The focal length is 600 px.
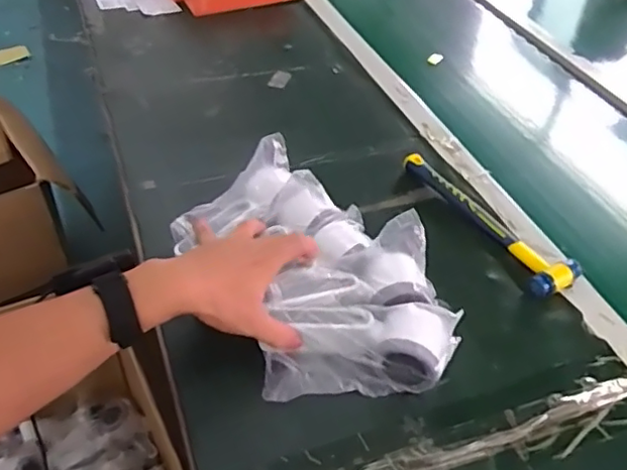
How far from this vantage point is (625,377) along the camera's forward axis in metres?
0.560

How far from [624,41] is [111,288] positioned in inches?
62.58

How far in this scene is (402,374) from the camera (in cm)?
52.2

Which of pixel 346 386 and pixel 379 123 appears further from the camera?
pixel 379 123

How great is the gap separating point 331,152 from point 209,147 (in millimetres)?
159

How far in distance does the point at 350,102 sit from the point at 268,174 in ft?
0.974

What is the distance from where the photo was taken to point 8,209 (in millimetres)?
1118

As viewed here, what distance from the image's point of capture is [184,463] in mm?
475

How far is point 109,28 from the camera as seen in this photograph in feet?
3.286

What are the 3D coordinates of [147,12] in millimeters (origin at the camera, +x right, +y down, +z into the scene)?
(-292, -393, 1050)

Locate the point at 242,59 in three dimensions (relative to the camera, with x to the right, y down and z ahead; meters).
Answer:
(-0.113, -0.281, 0.956)

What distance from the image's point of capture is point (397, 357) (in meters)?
0.517

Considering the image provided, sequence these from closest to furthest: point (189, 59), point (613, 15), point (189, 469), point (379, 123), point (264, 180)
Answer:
point (189, 469)
point (264, 180)
point (379, 123)
point (189, 59)
point (613, 15)

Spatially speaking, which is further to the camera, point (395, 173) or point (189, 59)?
point (189, 59)

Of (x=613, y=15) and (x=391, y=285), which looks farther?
(x=613, y=15)

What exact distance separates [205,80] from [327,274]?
0.461 meters

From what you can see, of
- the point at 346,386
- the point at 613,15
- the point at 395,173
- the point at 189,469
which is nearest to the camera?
the point at 189,469

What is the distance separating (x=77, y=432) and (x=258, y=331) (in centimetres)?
76.9

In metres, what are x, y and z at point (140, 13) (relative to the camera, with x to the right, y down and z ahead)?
(-0.303, -0.389, 1.045)

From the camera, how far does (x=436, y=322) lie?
1.709 feet

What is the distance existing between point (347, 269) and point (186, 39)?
0.604m

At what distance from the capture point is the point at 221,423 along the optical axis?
505mm

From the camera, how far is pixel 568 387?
21.77 inches
